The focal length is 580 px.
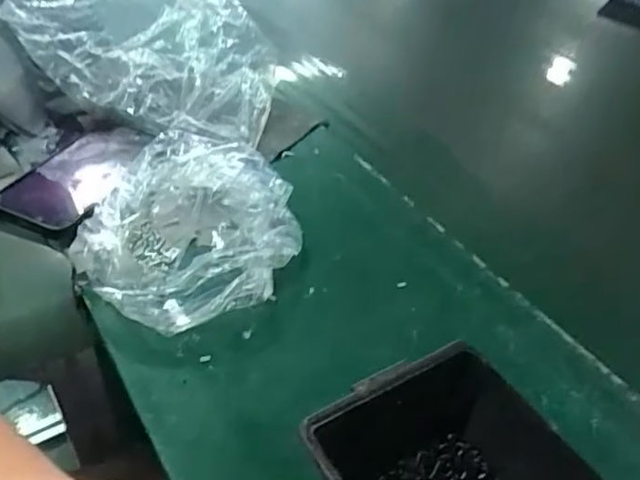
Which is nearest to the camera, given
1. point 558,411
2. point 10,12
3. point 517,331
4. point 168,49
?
point 558,411

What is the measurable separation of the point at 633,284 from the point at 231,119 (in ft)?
3.195

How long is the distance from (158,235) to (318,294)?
0.133m

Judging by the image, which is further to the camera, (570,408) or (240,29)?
(240,29)

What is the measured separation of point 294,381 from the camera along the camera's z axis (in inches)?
14.72

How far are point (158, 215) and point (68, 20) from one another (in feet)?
0.817

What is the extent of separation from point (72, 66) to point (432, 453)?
45.9 cm

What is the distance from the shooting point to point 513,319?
1.398 feet

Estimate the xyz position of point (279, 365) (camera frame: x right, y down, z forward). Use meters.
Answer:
(-0.027, 0.082, 0.380)

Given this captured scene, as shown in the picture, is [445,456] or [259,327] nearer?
[445,456]

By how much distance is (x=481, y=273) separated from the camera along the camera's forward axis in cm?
46.0

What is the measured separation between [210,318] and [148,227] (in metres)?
0.102

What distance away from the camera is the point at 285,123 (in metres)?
0.605

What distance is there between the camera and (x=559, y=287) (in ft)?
4.198

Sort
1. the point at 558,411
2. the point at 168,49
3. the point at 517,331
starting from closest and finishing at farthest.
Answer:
the point at 558,411
the point at 517,331
the point at 168,49

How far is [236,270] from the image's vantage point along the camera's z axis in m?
0.406

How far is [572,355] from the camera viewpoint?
0.412 m

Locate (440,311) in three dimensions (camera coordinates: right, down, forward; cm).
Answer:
(8.9, 5.3, 43.0)

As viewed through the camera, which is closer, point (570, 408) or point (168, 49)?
point (570, 408)

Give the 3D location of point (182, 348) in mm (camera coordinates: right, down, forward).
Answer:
(-91, 72, 382)

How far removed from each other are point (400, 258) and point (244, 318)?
147mm

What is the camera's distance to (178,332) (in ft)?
1.275

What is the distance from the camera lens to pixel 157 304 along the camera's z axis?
1.283 feet
